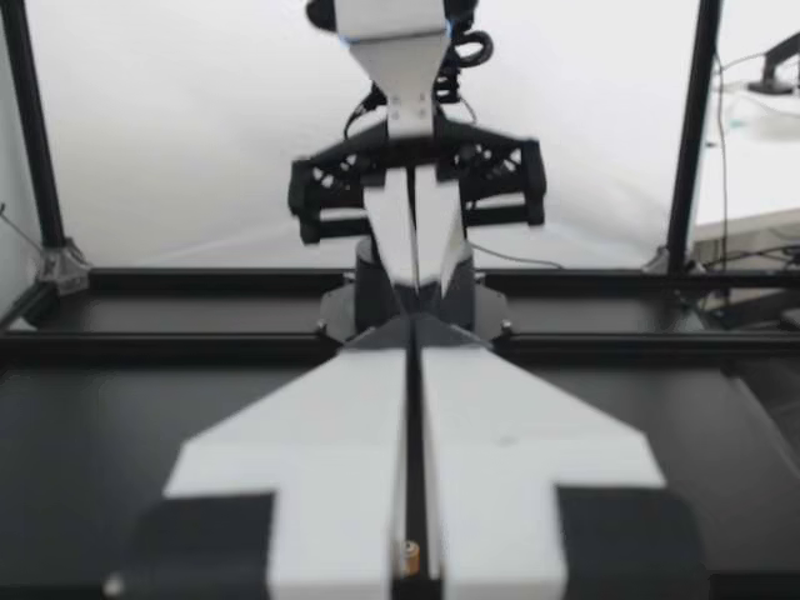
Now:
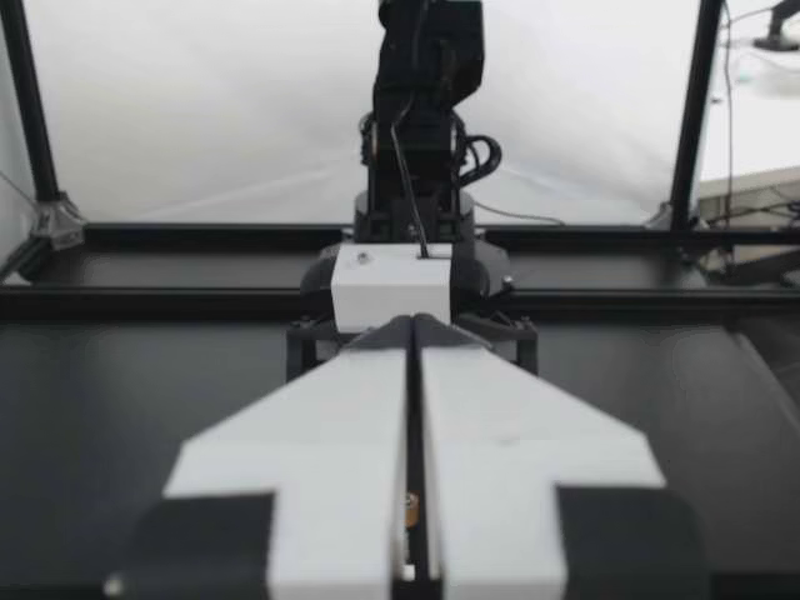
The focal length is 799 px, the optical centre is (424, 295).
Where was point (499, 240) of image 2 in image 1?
[498, 285]
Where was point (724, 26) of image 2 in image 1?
[716, 72]
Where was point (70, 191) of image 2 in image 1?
[76, 237]
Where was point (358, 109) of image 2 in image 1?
hidden
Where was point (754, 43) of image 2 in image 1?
[747, 87]
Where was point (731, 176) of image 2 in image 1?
[727, 220]
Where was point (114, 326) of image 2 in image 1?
[118, 372]
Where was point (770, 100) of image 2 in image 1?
[764, 143]
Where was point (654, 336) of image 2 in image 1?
[652, 380]
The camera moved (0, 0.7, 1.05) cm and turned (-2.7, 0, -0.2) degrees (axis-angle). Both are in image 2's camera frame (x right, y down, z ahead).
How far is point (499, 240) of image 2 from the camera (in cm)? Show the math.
Same point in image 1: (498, 285)
Lens distortion: small
Corrected for the turn = (498, 285) rotated by (2.7, 0, 0.2) degrees = (498, 248)
Shift in y = 248 - 240 = 8 px, too small to triangulate
Depth by eye ≈ 89.4 cm
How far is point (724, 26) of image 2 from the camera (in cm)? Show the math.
Same point in image 1: (716, 72)
Lens distortion: small
Corrected for the turn = (716, 72) rotated by (2.7, 0, 0.2) degrees = (721, 32)
Shift in y = 32 - 26 = 6 px, too small to triangulate
Depth by eye ≈ 84.5 cm
